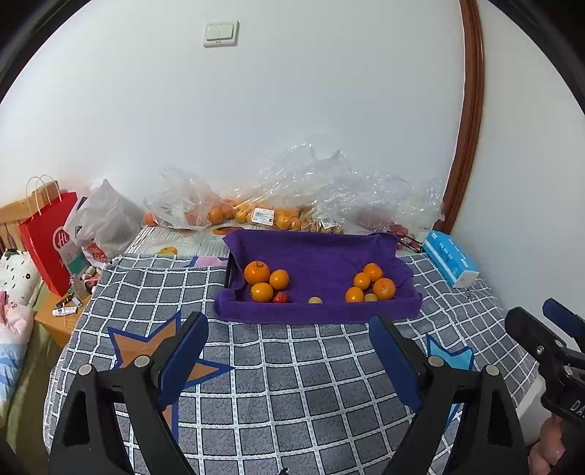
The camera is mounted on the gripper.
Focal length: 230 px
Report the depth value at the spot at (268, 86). about 0.454 m
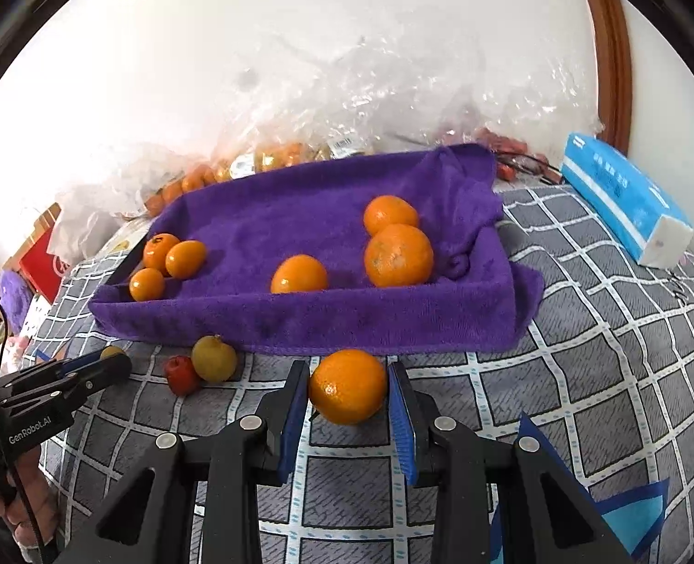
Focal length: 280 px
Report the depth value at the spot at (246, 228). about 0.275 m
